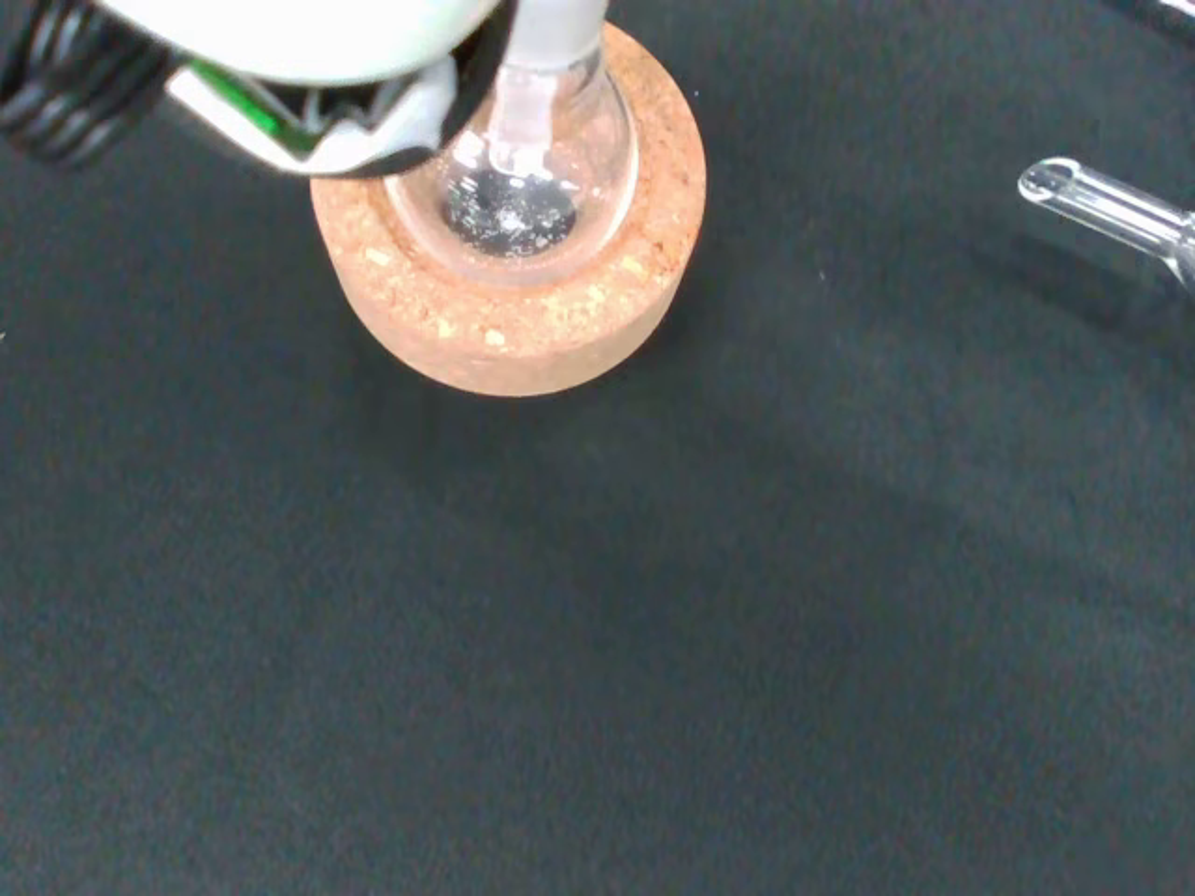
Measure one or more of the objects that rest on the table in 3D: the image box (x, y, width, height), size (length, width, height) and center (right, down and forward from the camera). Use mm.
- round cork ring: [312, 24, 394, 372], [78, 56, 30], [-12, -41, 239] mm

